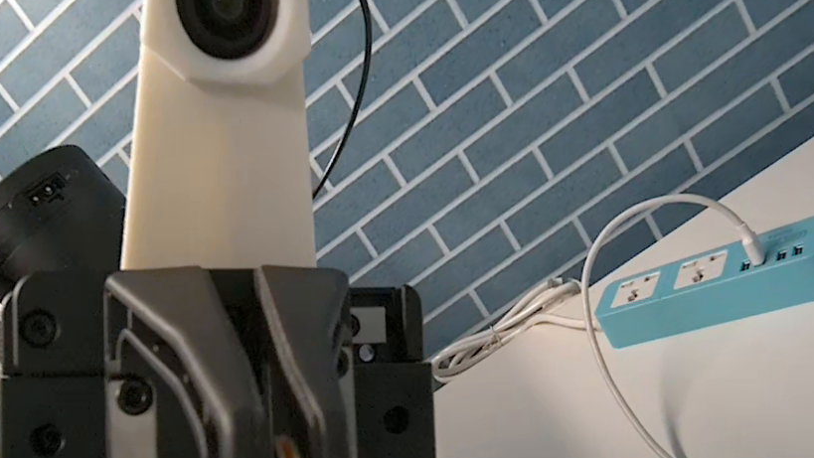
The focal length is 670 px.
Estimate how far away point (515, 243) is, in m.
0.71
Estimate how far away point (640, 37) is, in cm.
64.1
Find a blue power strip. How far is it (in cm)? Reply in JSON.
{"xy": [705, 291], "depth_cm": 46.7}
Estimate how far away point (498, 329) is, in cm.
70.2
